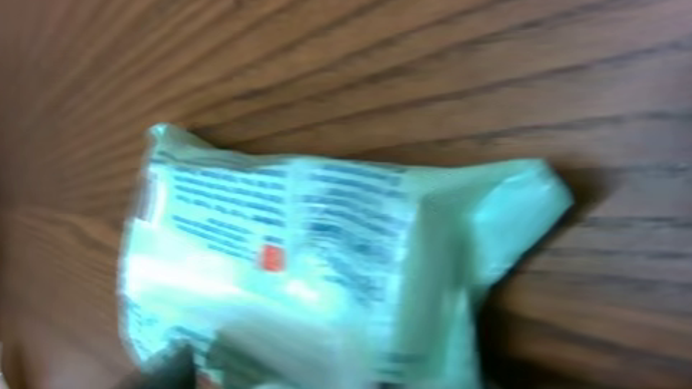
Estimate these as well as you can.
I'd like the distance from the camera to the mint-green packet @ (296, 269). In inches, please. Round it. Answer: approx. 4 inches
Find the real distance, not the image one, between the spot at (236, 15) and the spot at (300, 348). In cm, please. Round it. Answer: approx. 10 centimetres
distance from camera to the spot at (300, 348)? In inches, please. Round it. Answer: approx. 4 inches
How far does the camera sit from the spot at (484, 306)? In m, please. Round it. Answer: approx. 0.10 metres
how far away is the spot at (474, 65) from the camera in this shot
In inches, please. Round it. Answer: approx. 4 inches
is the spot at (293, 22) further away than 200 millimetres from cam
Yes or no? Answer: no
